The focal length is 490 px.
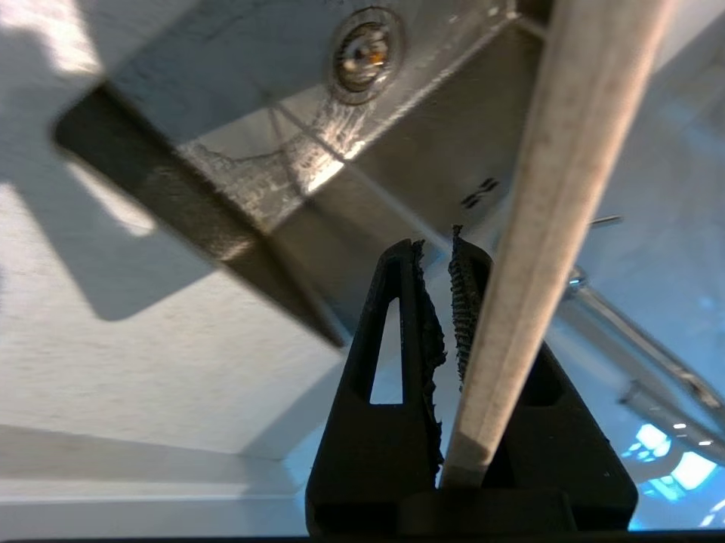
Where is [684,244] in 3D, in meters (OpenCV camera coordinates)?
(0.404, -0.034, 0.587)

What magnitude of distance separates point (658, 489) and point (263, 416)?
43.1 centimetres

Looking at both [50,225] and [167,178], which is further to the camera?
[167,178]

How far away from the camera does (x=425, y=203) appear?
1.988 feet

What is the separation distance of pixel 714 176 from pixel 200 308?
0.650 m

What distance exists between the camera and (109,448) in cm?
37.4

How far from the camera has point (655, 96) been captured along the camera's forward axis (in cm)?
62.2

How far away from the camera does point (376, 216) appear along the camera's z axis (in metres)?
0.619

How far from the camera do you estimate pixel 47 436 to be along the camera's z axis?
33.0 cm

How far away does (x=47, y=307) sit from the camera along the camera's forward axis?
0.272m

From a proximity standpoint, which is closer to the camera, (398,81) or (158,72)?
(158,72)

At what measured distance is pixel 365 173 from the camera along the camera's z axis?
647 millimetres

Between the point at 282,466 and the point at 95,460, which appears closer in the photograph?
the point at 95,460

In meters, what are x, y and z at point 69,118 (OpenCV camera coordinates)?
(-0.129, -0.068, 0.221)

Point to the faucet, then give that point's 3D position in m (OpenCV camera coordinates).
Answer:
[667, 360], at (0.320, 0.094, 0.491)

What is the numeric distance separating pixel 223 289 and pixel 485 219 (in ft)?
1.117

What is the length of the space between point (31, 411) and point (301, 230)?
37.9 centimetres

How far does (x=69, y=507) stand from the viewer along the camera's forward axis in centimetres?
33.1
